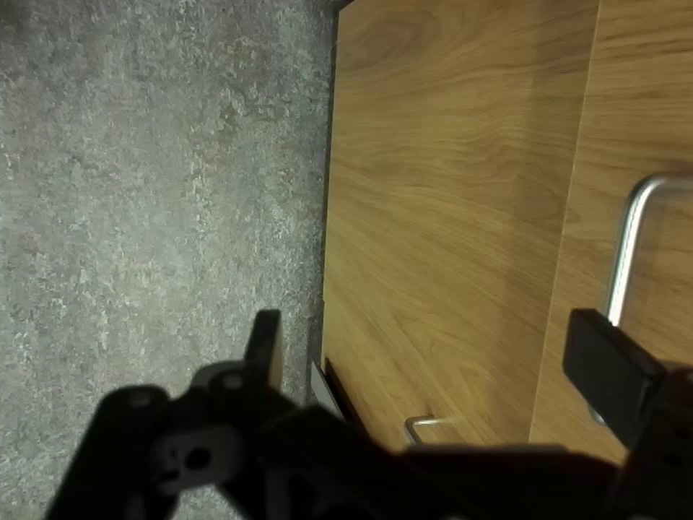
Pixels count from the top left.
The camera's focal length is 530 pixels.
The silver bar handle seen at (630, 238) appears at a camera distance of 24.7 cm.
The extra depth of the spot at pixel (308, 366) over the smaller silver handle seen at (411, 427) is 55.7 cm.
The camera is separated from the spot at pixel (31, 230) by 85.2 cm.
